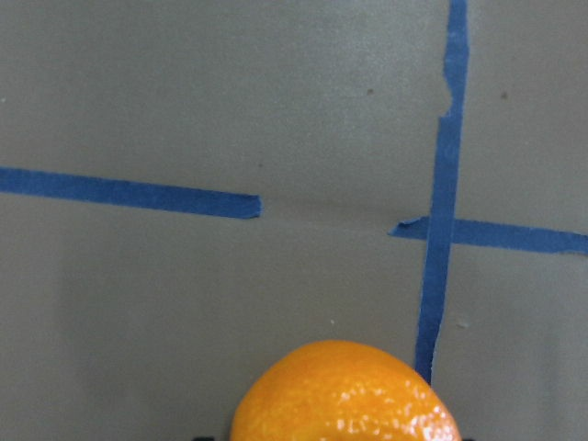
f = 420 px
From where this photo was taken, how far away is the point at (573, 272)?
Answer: 17.3cm.
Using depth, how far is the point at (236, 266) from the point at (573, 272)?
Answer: 13.7cm.
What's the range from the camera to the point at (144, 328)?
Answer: 16.5cm.
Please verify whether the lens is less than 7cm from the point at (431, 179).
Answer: No.
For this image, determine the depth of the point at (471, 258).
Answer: 17.1cm.
